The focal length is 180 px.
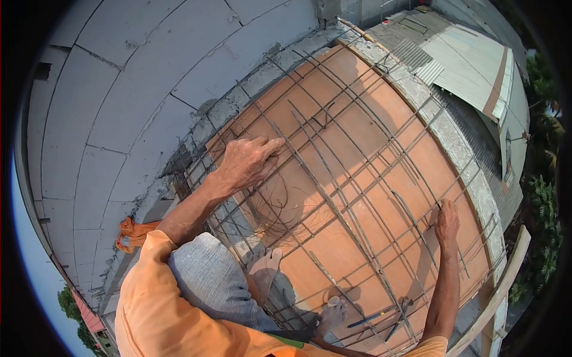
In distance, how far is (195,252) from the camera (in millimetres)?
204

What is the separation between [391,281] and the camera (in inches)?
17.04

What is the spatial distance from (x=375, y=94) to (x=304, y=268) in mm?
594

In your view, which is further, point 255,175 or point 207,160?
point 207,160

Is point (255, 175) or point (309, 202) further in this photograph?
point (309, 202)

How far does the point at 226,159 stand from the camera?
300 mm

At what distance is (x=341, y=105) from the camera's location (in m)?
0.498

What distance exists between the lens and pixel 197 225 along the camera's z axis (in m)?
0.292

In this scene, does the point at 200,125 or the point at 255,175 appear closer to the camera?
the point at 255,175

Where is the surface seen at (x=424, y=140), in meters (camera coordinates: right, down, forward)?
(0.415, -0.121, 0.453)

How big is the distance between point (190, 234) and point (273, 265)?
0.305 meters

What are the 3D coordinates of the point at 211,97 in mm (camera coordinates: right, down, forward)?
(-301, -306, 586)

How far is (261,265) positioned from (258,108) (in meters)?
0.499

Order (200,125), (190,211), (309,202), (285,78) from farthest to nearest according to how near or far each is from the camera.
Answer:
(200,125) > (285,78) > (309,202) > (190,211)

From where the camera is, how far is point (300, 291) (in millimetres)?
510

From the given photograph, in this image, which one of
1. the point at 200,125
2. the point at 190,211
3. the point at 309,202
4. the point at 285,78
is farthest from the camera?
the point at 200,125

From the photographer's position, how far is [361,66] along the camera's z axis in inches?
20.06

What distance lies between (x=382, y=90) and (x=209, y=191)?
0.574 metres

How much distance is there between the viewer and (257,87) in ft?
1.991

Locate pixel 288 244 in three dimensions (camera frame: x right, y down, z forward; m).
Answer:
(-0.010, 0.199, 0.525)

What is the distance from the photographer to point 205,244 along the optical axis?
0.713 ft

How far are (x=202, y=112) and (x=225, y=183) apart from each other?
492 millimetres

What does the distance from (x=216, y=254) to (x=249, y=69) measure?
0.638 meters
